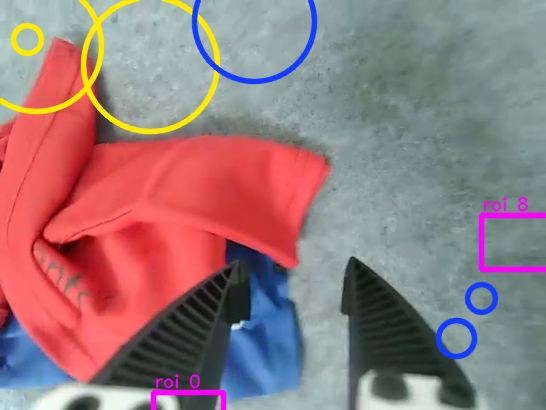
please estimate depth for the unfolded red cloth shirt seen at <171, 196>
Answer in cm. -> Roughly 19.6 cm.
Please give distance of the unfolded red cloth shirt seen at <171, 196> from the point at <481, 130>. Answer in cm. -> Roughly 18.1 cm.
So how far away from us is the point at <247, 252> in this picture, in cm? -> Roughly 22.7 cm.
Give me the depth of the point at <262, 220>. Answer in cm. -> Roughly 21.5 cm.
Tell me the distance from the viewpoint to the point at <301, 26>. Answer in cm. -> Roughly 24.4 cm.
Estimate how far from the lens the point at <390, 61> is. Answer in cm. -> Roughly 23.5 cm.
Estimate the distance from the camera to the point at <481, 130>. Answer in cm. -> Roughly 22.6 cm.
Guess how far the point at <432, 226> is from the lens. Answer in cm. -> Roughly 23.4 cm.
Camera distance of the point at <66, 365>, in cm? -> Roughly 22.4 cm.
